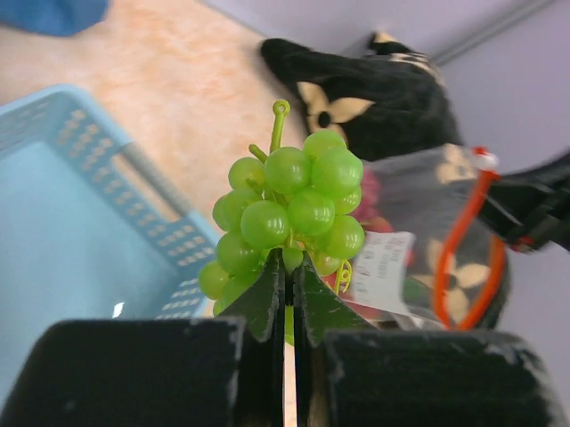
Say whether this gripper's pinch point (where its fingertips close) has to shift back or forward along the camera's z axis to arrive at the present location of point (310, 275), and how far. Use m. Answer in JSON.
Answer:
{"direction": "back", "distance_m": 0.037}

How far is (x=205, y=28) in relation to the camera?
0.547 m

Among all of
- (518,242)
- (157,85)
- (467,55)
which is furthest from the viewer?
(467,55)

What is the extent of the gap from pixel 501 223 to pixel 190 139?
377mm

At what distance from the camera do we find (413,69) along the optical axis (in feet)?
2.085

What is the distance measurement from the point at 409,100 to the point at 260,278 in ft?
1.882

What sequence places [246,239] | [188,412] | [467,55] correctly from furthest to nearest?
1. [467,55]
2. [246,239]
3. [188,412]

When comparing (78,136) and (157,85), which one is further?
(157,85)

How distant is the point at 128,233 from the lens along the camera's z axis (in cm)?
35.5

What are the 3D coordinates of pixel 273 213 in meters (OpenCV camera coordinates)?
(-0.006, 0.000, 0.139)

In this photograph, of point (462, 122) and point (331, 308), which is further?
point (462, 122)

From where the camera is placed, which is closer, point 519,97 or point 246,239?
point 246,239

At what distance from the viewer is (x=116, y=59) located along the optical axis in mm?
411

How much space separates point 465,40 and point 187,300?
3.020ft

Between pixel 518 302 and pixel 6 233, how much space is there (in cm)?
92.7

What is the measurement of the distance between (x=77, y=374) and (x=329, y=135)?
14.0 centimetres

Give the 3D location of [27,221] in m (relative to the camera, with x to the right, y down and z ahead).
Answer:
(-0.224, 0.007, 0.294)

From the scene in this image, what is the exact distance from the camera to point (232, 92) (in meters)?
0.547

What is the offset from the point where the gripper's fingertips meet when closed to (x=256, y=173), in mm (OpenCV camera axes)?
(-16, -38, 12)

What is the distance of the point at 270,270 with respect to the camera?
0.117m

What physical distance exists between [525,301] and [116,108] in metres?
0.884

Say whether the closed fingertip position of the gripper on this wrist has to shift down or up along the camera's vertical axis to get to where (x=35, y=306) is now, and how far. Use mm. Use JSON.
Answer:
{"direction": "down", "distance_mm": 56}

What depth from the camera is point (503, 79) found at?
82.1 cm

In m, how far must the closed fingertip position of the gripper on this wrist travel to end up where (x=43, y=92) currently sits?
0.240

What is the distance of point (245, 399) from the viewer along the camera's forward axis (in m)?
0.043

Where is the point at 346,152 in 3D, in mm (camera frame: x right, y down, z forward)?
(24, -26, 146)

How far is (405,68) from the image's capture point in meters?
0.626
